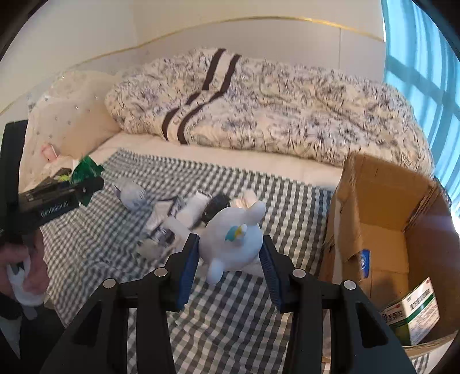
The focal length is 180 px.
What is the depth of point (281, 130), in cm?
46.9
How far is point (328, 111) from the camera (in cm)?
52.6
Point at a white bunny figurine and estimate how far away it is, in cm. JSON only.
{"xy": [230, 240], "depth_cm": 9.2}
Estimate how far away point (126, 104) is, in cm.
71.9
